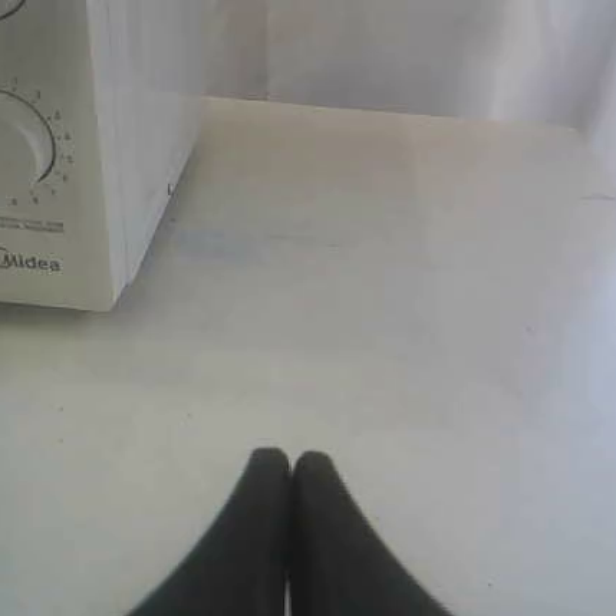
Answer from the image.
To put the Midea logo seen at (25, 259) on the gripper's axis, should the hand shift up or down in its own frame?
You'd move down.
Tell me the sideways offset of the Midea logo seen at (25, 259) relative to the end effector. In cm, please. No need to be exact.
Should be 13 centimetres to the left.
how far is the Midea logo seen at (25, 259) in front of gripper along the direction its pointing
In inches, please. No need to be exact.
About 10 inches.
